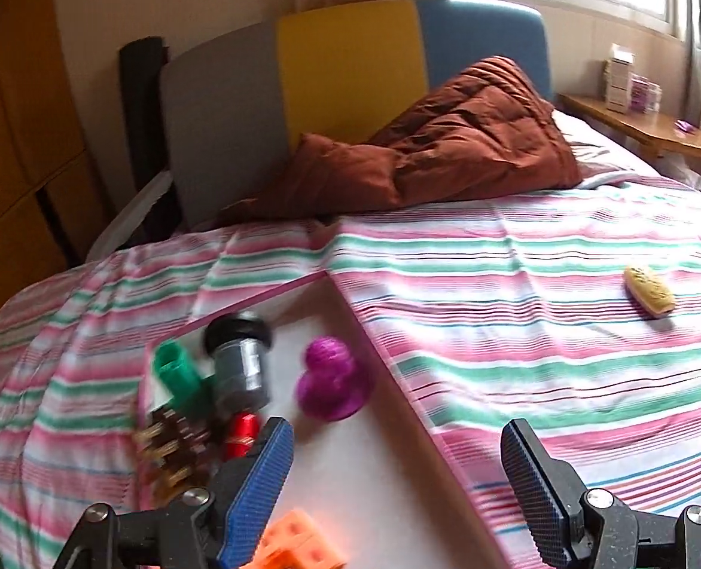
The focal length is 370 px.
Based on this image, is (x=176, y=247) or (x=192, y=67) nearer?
(x=176, y=247)

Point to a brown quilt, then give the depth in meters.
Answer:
(459,141), 0.469 meters

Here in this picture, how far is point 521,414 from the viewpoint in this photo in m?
0.22

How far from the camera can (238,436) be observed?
0.22 meters

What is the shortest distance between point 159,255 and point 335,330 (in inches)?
13.67

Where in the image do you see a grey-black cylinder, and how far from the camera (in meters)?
(238, 359), 0.248 meters

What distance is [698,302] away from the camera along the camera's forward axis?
26.9 centimetres

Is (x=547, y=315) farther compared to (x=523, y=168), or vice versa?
(x=523, y=168)

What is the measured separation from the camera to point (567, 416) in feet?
0.70

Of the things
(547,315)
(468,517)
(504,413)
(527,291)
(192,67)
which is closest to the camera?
(468,517)

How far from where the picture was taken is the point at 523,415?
22.2 cm

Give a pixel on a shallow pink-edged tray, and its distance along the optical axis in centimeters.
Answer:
[459,553], 15.5 centimeters

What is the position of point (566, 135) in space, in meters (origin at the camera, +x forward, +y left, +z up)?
(0.603, -0.417, 0.313)

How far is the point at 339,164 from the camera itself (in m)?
0.44

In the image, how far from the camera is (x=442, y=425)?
0.709 ft

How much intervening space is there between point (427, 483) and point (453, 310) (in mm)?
162

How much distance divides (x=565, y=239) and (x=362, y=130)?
2.266 feet

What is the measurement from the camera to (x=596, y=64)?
1.00 metres

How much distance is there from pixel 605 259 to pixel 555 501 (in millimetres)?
386

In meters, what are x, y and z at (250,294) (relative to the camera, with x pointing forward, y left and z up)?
(0.378, 0.106, -0.009)
